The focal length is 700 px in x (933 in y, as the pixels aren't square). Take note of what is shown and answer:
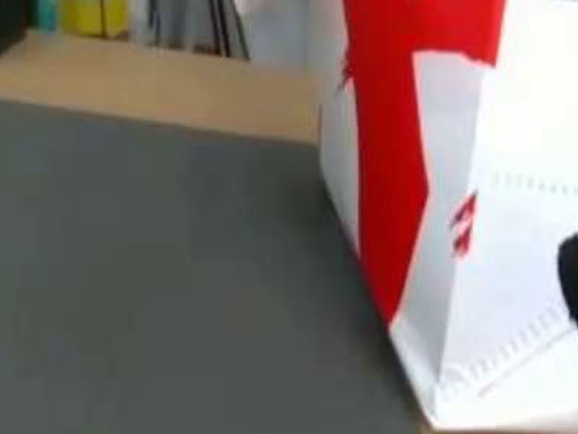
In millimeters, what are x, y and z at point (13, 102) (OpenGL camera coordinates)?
(-255, 79, -628)

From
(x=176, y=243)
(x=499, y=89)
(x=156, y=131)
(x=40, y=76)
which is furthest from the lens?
(x=40, y=76)

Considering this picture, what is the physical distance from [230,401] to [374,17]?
15.9 cm

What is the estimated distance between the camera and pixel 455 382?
0.34 meters

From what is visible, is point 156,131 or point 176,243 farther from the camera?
point 156,131

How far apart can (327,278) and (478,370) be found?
0.454 ft

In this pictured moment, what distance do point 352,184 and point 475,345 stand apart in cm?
9.6

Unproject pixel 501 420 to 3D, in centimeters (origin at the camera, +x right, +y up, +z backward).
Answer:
(10.1, -7.5, -34.7)

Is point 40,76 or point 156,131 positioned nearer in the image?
point 156,131

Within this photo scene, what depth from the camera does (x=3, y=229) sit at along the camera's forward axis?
441 mm

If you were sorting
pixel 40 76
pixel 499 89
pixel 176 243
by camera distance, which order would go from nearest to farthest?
pixel 499 89 < pixel 176 243 < pixel 40 76

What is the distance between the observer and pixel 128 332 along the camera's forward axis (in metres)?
0.38

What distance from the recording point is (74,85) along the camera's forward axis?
70.0 cm

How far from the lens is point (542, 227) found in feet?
1.07

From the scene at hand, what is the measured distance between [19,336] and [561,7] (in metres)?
0.28

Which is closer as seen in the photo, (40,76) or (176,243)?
(176,243)

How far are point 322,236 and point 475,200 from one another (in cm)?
19.7

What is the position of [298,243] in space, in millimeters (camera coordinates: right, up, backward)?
(5, -15, -491)

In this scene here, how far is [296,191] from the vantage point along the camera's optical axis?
56.5cm

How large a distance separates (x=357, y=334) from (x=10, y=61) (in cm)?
50.9

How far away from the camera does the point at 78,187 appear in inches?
19.93

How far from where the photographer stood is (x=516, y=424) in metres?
0.35

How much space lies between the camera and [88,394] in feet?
1.08
